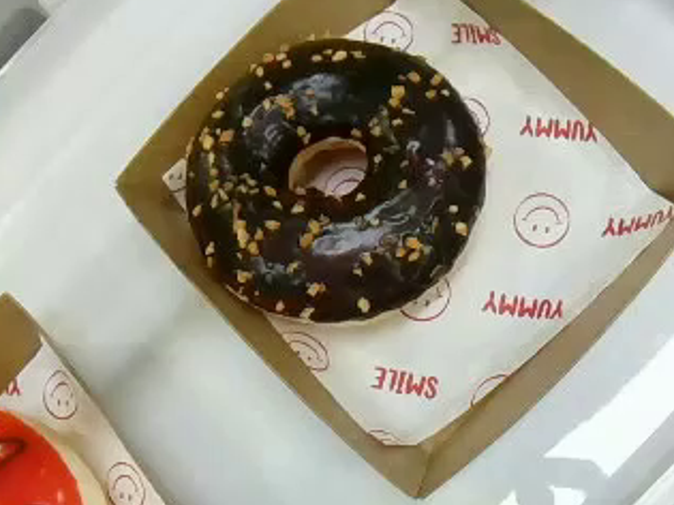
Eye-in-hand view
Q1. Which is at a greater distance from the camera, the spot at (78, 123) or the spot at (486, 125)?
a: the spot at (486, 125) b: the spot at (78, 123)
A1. b

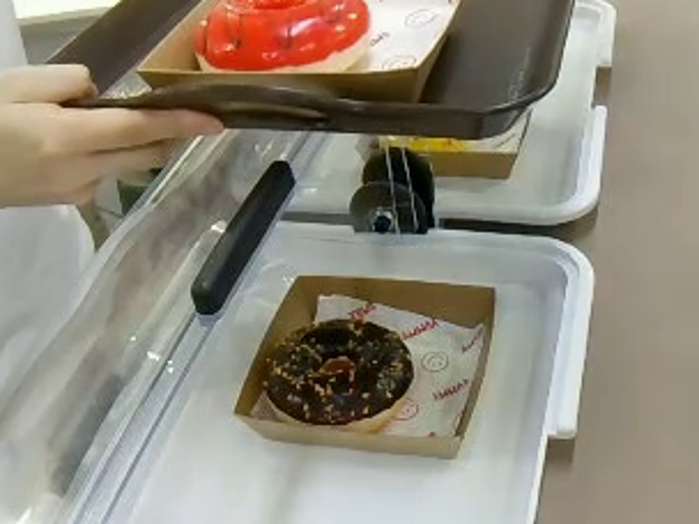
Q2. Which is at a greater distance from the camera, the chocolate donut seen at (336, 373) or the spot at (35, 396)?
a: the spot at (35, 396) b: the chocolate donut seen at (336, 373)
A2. b

